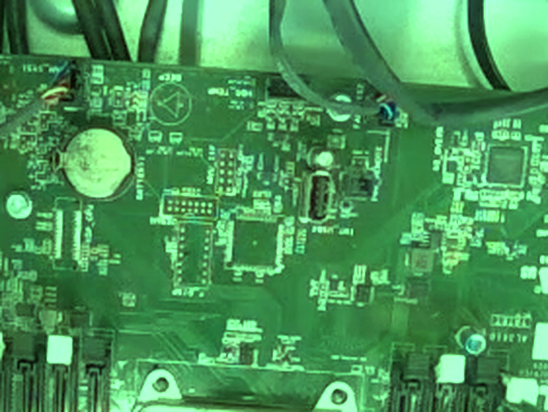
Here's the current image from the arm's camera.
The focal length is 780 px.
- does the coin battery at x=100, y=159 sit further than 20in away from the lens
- no
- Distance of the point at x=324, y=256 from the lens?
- 9.5in
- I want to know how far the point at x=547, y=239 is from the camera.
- 9.7in
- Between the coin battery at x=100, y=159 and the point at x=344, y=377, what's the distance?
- 4.0in
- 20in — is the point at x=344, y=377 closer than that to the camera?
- yes
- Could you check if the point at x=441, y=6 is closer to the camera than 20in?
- yes
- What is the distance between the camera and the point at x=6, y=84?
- 9.1in
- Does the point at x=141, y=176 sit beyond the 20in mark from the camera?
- no
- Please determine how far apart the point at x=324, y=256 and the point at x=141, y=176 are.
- 2.4in
